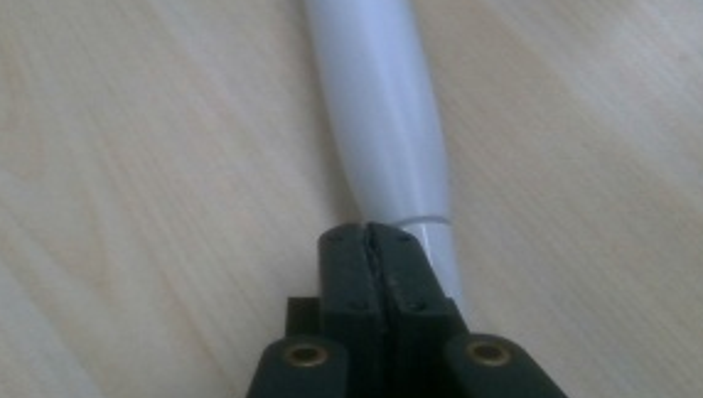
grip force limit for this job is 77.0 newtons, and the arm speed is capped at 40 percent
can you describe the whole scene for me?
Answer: a black gripper with its jaws together reaches in from the bottom of the view. just past it, a smooth pale grey or white object, rounded and long like a handle, lies on a light wood-grain surface. the picture is a bit blurry and nothing else is around.
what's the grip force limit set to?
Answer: 77.0 newtons
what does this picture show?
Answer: it shows a black gripper right by a smooth, pale, handle-like object on a light wood-grain surface.
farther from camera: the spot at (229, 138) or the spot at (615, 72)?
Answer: That's the spot at (615, 72).
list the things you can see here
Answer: a black gripper, a long pale grey or white handle-like object, and a light wood-grain surface.
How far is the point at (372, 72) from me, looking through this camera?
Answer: I'd estimate 0.108 m.
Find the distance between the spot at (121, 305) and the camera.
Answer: That's 0.112 m.
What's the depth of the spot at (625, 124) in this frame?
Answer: The depth is 0.155 m.
